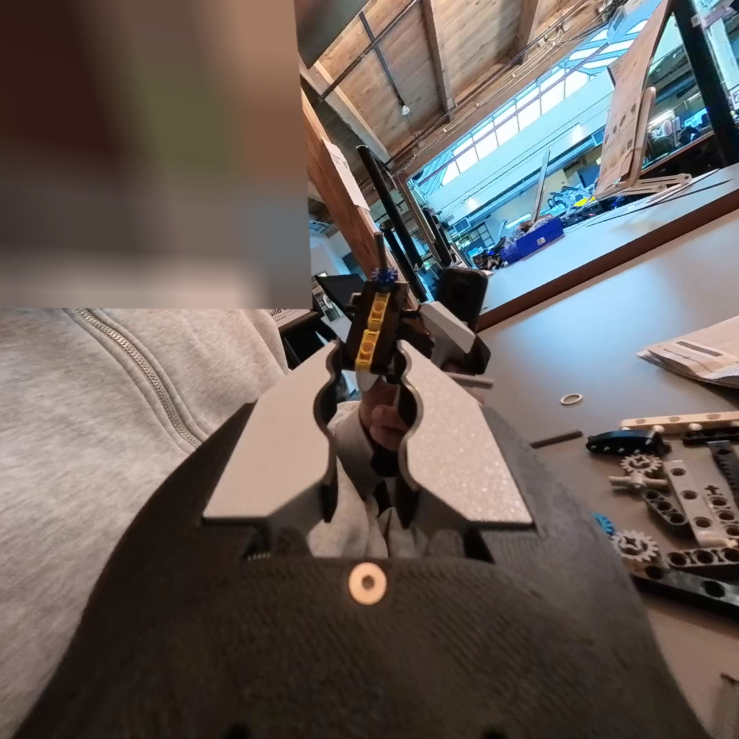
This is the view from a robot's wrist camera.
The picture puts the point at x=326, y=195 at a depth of 1.859 m.
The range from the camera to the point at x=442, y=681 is 0.040 m.
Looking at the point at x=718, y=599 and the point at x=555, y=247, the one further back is the point at x=555, y=247.
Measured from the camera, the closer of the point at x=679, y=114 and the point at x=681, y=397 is the point at x=681, y=397.
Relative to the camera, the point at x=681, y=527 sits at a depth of 0.133 m.
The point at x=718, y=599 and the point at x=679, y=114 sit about 5.874 m from each other.
